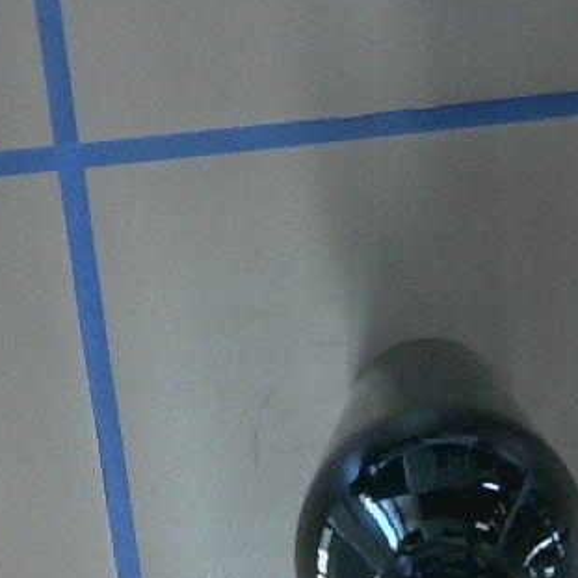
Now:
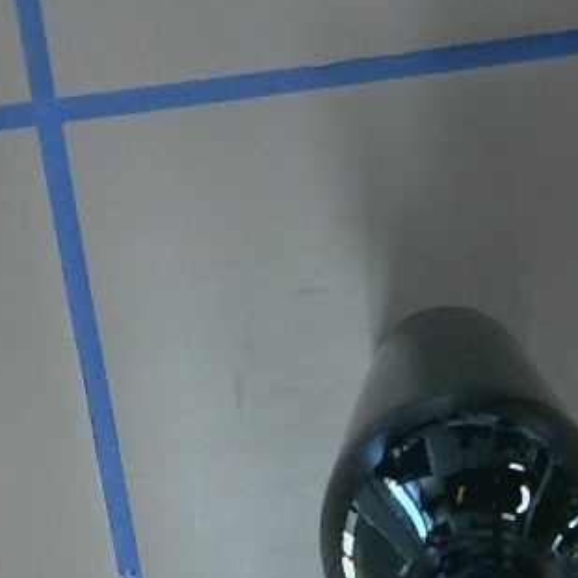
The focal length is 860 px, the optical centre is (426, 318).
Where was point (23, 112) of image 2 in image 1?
[45, 156]
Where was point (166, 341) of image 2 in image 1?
[182, 392]
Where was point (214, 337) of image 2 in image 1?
[232, 389]
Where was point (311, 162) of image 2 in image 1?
[336, 214]
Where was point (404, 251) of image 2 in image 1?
[427, 306]
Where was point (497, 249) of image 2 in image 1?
[522, 306]
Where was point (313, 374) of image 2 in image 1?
[331, 429]
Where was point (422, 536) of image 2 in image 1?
moved
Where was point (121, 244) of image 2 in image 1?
[140, 292]
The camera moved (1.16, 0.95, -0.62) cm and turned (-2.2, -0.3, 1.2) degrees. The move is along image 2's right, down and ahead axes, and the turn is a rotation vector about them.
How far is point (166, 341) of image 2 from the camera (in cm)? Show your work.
Match in image 1: (182, 392)
Lens distortion: small
With the camera's turn undone = (182, 392) rotated by (2.2, 0.3, -1.2) degrees = (189, 364)
Shift in x = 189 - 166 = 23 px
Pixels from centre = 189 - 426 = -237 px
Depth = (focal length * move right - pixels from centre * move ahead) / shift = (860 * 1.16 - (-237) * (-0.62)) / 23 = (997.6 - 146.94) / 23 = 850.66 / 23 = 37.0 cm
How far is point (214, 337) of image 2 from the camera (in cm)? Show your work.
Match in image 1: (232, 389)
Lens distortion: small
With the camera's turn undone = (232, 389) rotated by (2.2, 0.3, -1.2) degrees = (238, 360)
Shift in x = 238 - 214 = 24 px
Pixels from centre = 238 - 426 = -188 px
Depth = (focal length * move right - pixels from centre * move ahead) / shift = (860 * 1.16 - (-188) * (-0.62)) / 24 = (997.6 - 116.56) / 24 = 881.04 / 24 = 36.7 cm
